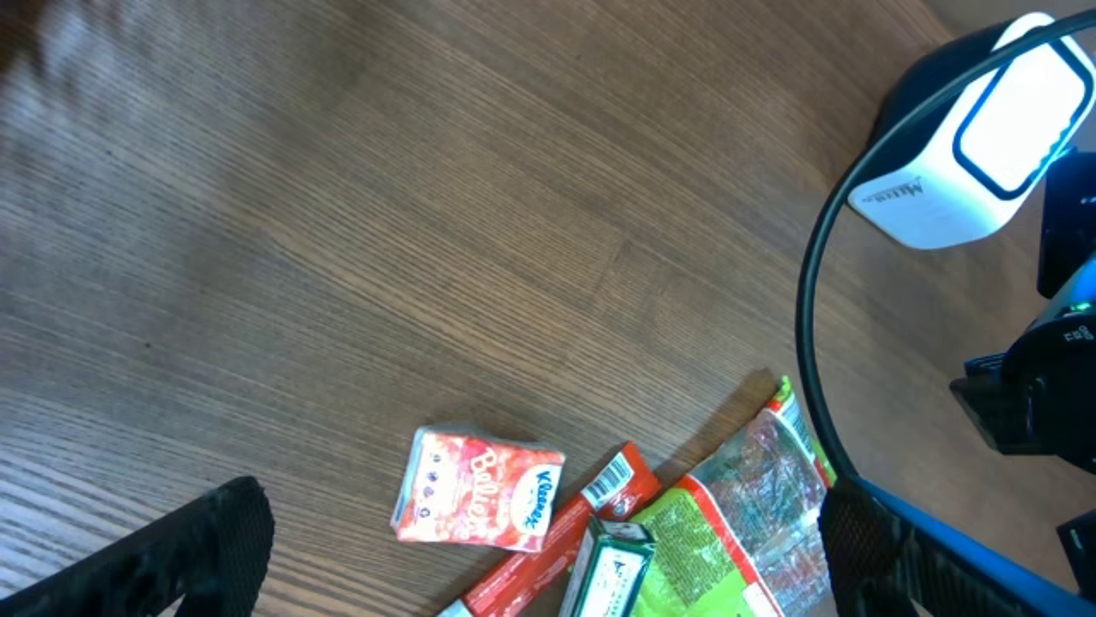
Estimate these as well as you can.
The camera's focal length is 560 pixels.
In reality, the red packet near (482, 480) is 5 centimeters wide.
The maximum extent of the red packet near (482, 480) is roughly 7 centimeters.
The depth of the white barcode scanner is 33 centimeters.
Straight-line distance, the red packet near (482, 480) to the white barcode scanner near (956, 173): 33 centimeters.
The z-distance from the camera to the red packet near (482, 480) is 26 centimeters.
